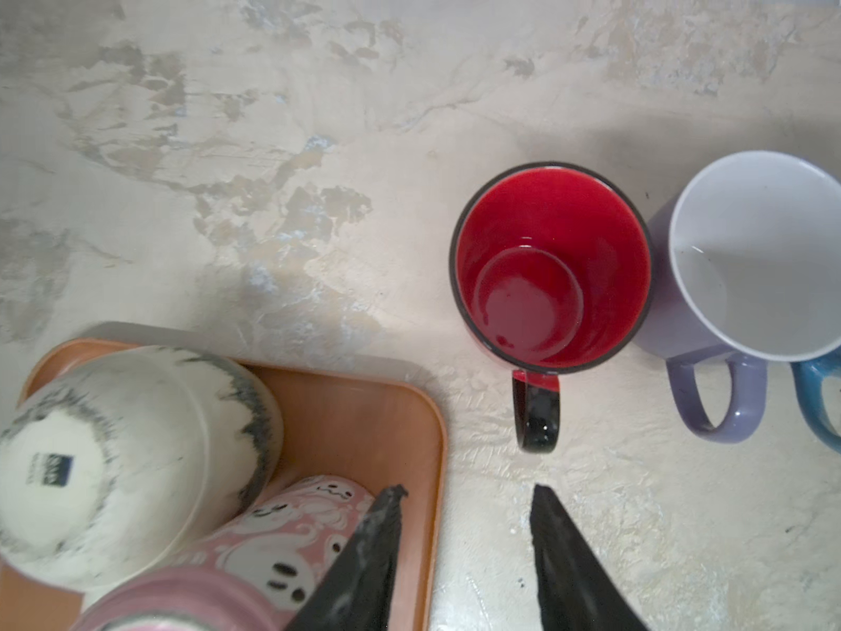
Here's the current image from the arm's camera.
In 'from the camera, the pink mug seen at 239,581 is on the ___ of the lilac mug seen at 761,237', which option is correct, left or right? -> left
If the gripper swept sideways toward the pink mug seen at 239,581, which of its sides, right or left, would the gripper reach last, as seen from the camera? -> left
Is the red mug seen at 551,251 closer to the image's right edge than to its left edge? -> yes
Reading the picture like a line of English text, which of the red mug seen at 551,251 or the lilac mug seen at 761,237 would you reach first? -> the red mug
